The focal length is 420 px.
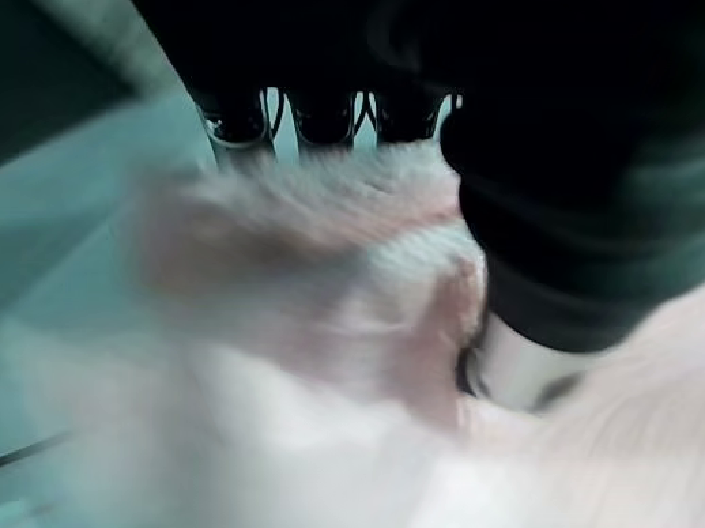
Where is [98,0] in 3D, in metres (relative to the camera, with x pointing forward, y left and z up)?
(0.247, 0.137, 0.142)

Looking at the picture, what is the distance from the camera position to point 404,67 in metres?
0.07

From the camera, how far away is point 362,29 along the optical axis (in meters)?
0.07

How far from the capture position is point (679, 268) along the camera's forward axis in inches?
2.92

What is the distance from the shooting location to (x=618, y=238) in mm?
69

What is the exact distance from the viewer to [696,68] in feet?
0.14

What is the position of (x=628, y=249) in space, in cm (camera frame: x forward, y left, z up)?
(7.1, -4.7, 0.2)

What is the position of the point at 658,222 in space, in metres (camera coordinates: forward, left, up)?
(0.063, -0.047, 0.006)

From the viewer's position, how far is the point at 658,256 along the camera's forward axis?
2.81 inches

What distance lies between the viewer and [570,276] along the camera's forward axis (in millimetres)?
85

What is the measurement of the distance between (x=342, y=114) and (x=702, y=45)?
0.451ft

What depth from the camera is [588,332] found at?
9.9cm

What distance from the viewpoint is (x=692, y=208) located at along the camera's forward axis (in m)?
0.06
